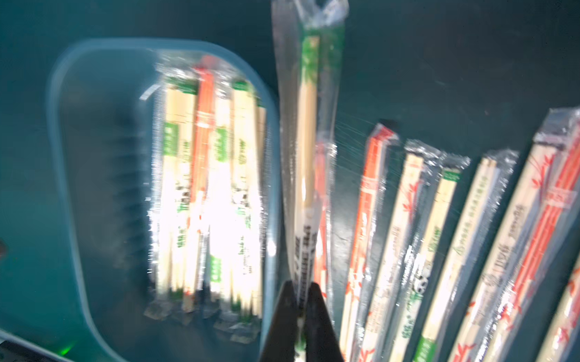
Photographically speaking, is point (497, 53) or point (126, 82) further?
point (126, 82)

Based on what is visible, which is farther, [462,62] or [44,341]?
[44,341]

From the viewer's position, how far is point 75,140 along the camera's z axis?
0.545 feet

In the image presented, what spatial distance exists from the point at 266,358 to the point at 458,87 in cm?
18.4

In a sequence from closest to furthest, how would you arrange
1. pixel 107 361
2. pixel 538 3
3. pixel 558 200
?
1. pixel 538 3
2. pixel 558 200
3. pixel 107 361

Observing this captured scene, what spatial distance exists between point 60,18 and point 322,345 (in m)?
0.320

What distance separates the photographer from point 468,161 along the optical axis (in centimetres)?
16.7

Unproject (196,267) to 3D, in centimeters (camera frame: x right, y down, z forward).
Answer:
(-8.8, 7.5, 22.2)

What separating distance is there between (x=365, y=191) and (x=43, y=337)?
0.487m

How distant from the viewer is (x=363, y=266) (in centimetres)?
20.6

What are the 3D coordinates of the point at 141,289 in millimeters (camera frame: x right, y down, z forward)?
(-149, 100, 236)

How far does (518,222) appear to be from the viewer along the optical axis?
17.0 centimetres

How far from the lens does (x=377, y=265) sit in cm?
20.3

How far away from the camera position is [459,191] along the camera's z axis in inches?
6.84

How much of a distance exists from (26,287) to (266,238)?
0.369 metres

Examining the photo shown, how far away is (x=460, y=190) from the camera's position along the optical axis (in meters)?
0.174

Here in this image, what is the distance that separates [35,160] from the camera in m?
0.259

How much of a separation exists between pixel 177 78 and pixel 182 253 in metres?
0.144

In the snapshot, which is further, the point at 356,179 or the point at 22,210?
the point at 22,210

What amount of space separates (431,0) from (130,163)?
260 mm

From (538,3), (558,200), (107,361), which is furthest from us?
(107,361)

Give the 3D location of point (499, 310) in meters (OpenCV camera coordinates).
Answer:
(0.165, 0.095, 0.189)

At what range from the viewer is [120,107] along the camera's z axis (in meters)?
0.188
